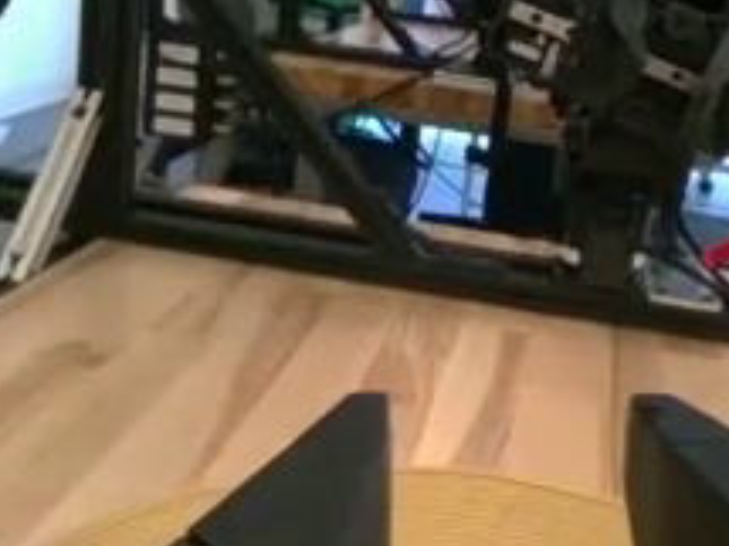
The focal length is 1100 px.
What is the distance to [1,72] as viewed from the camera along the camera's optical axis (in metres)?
4.093

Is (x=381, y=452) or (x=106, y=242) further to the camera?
(x=106, y=242)

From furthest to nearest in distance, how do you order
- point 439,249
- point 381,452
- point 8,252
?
point 439,249, point 8,252, point 381,452

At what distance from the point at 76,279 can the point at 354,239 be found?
19.8 centimetres

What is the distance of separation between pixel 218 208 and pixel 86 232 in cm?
10.1

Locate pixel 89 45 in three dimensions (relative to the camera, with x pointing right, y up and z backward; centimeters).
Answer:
(-18.7, 15.5, -76.6)

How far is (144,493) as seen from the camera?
0.477 metres

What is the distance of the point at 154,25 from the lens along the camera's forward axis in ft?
2.577

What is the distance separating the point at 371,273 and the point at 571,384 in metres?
0.189

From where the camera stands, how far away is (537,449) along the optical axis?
0.559 metres

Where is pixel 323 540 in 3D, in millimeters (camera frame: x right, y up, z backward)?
(-3, -18, -74)

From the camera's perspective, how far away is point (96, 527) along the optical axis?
0.447 m

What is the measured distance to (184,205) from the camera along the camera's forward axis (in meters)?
0.840

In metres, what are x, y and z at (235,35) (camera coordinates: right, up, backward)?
(-0.086, 0.160, -0.749)

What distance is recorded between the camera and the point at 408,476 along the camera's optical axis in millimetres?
516

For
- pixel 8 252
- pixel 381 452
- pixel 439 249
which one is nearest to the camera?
pixel 381 452

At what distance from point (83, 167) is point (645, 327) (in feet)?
1.336

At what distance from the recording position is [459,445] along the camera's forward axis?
1.805ft

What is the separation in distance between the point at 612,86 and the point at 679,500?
1.593ft

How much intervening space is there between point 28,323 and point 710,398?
398 millimetres

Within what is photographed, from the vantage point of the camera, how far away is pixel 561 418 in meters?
0.595
